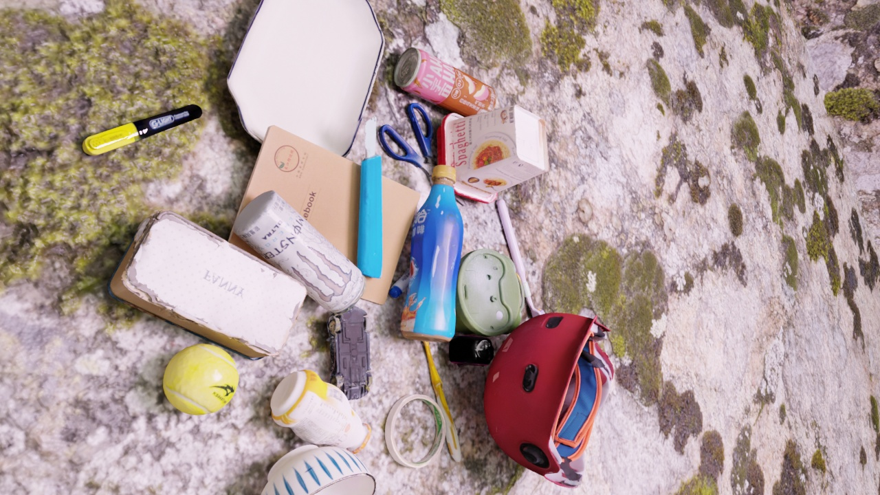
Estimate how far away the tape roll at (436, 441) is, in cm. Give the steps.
Edges: (416, 394), (416, 468)
True size parallel to the image plane ≈ 9.0 cm
Size in the image = 468 - 394 = 74 px
Focal length ≈ 630 px
Distance = focal length * true size / size in the image = 630 * 9.0 / 74 = 76.6 cm
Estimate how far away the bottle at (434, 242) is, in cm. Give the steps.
Edges: (442, 165), (427, 341)
True size parallel to the image plane ≈ 21.8 cm
Size in the image = sqrt((442 - 427)^2 + (341 - 165)^2) = 177 px
Distance = focal length * true size / size in the image = 630 * 21.8 / 177 = 77.6 cm
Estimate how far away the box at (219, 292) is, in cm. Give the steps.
Edges: (126, 250), (291, 329)
True size parallel to the image plane ≈ 17.8 cm
Size in the image = sqrt((291 - 126)^2 + (329 - 250)^2) = 183 px
Distance = focal length * true size / size in the image = 630 * 17.8 / 183 = 61.3 cm
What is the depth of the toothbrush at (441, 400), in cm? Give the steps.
Edges: (426, 341), (457, 461)
True size parallel to the image plane ≈ 15.7 cm
Size in the image = sqrt((457 - 426)^2 + (461 - 341)^2) = 124 px
Distance = focal length * true size / size in the image = 630 * 15.7 / 124 = 79.8 cm
